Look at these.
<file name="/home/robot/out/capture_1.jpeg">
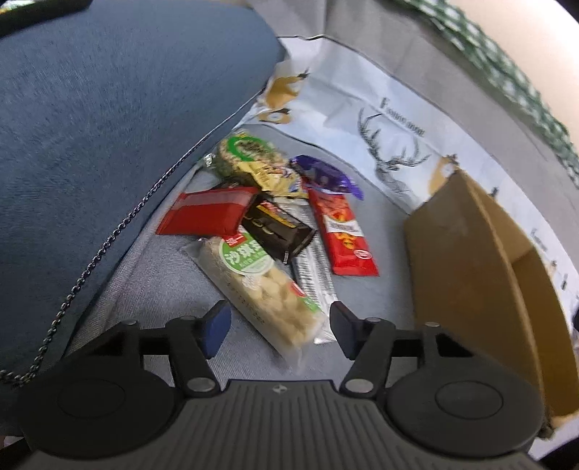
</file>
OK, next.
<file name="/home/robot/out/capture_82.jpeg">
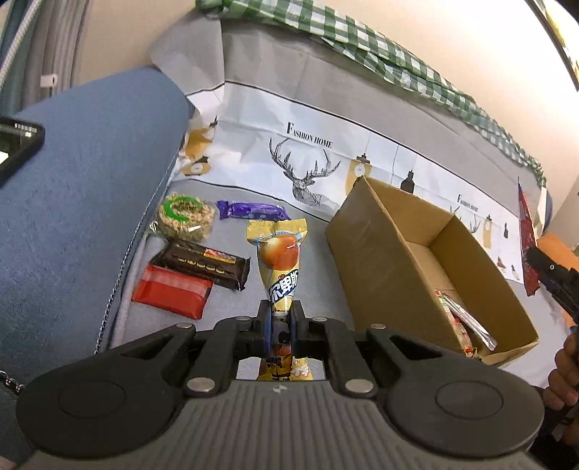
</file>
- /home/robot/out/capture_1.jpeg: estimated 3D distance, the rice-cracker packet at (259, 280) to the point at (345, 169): 0.266 m
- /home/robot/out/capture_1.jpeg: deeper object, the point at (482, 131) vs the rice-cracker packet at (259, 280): the point at (482, 131)
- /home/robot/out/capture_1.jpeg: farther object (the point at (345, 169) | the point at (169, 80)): the point at (345, 169)
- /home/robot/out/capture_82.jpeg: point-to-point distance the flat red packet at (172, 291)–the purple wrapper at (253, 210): 0.198 m
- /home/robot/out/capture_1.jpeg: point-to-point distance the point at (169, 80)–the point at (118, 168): 0.066 m
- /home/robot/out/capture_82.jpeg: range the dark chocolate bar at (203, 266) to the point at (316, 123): 0.462 m
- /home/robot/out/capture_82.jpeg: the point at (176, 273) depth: 0.296 m
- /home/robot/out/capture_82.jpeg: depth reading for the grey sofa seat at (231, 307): 0.300 m
